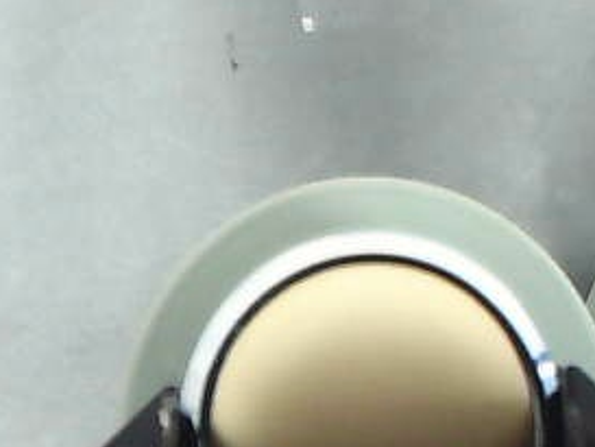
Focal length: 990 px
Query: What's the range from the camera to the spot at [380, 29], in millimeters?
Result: 412
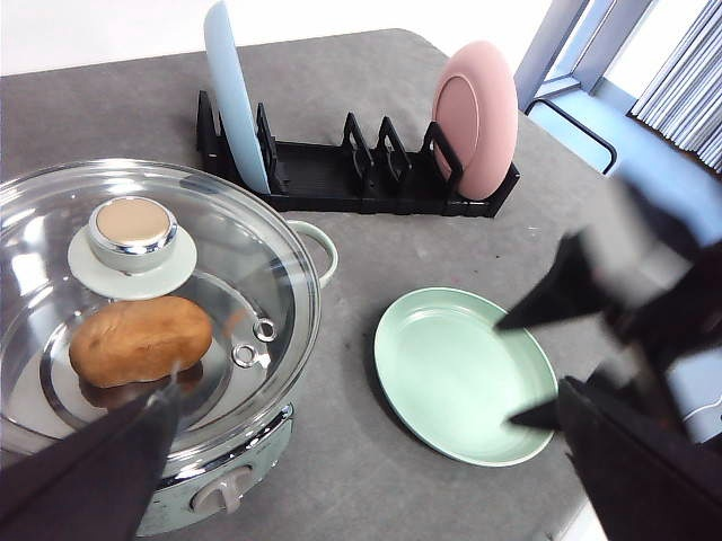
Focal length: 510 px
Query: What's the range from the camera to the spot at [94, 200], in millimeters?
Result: 389
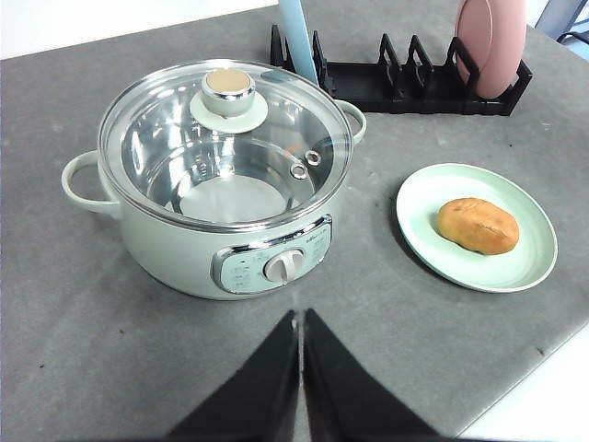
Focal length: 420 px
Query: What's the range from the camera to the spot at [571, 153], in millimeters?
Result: 681
